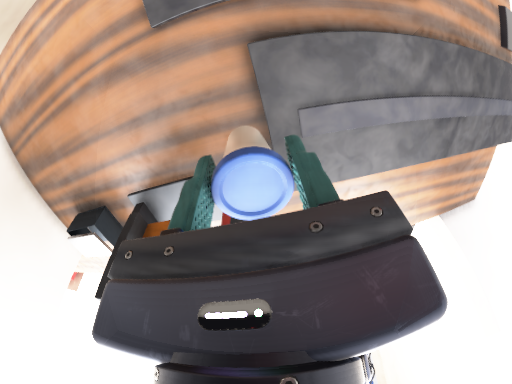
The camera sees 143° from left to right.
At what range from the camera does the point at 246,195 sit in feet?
0.425

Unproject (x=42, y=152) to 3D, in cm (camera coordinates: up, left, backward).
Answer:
(8.1, 43.8, -24.9)

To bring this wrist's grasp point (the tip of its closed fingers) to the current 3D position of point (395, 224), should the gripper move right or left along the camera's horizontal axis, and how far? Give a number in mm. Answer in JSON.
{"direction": "right", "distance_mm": 47}

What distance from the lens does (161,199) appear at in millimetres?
328

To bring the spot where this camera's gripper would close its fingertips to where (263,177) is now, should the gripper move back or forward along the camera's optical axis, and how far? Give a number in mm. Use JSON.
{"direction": "back", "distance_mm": 28}

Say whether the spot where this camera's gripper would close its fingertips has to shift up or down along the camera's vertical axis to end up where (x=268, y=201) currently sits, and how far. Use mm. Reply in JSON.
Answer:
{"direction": "down", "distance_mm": 33}

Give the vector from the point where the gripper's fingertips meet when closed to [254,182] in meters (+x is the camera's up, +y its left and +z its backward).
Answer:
(-0.021, -0.003, 0.026)

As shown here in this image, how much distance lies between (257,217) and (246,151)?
5.0 cm

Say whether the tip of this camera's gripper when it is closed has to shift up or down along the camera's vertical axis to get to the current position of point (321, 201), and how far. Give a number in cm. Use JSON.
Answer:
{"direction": "down", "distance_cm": 3.1}

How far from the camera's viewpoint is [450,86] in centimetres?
18.9

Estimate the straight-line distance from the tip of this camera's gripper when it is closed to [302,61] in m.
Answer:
0.141

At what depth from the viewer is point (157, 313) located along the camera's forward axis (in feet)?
0.154

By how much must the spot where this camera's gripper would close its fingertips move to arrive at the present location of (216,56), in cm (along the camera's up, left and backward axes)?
(13.4, 4.3, -5.2)

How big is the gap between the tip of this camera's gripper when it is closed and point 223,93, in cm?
13.2

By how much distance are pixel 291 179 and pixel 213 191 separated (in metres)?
0.048

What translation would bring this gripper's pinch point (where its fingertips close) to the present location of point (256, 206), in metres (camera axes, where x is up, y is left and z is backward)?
(-0.036, -0.005, 0.014)

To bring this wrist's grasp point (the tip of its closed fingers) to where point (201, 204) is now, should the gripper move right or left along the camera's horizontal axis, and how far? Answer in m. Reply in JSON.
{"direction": "left", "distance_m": 0.026}

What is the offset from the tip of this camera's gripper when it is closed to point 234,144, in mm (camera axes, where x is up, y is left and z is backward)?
(7, 11, 11)

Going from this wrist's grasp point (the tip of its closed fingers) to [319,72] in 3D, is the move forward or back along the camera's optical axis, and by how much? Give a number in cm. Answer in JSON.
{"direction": "forward", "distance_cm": 5.2}
